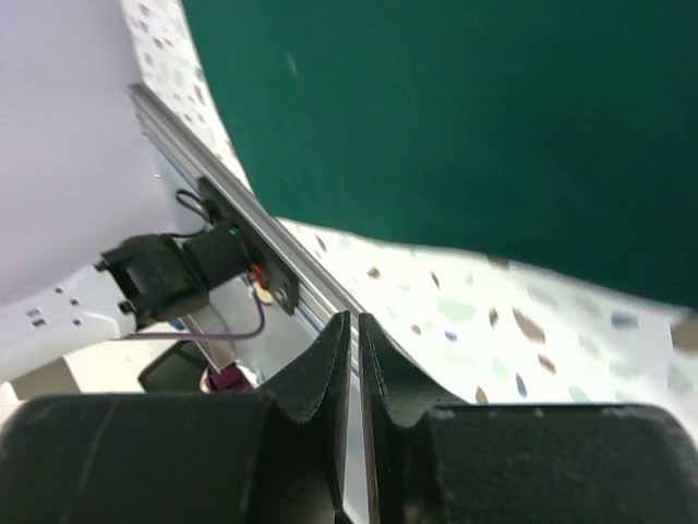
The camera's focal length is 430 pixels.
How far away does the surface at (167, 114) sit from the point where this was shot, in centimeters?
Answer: 53.7
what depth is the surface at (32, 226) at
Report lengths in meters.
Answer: 0.616
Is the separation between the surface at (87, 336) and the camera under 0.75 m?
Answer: yes
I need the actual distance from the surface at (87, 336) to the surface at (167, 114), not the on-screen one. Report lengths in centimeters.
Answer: 30.0
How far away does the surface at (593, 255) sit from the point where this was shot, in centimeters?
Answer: 16.5
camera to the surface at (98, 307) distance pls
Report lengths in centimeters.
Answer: 38.2
